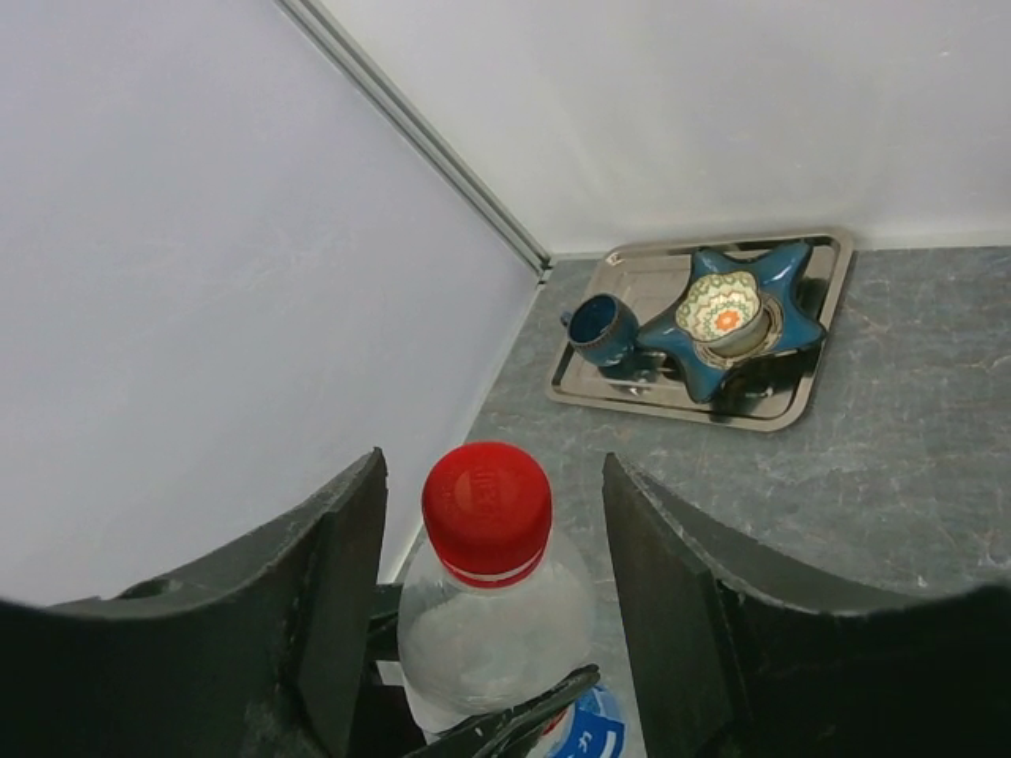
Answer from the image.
Q: Advising a photographer using on-camera flash on two matching objects: which risks being overexposed, the mug or the red cap seen at (x=485, y=496)?
A: The red cap.
Q: Which wording, farther from or closer to, turns 'the mug is ___ the lens than the red cap seen at (x=485, y=496)' into an incorrect statement?
A: Closer to.
